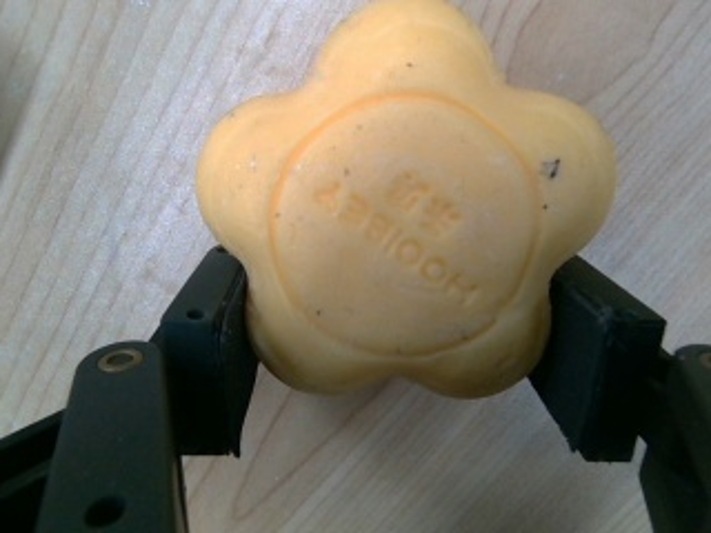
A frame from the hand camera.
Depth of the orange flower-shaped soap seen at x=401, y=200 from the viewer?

Approximately 6.2cm

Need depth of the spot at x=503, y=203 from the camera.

Approximately 6.3cm

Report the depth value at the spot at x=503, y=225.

Approximately 6.3cm

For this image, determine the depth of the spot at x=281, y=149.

Approximately 6.3cm

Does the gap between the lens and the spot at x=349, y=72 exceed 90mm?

No

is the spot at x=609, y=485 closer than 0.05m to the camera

No

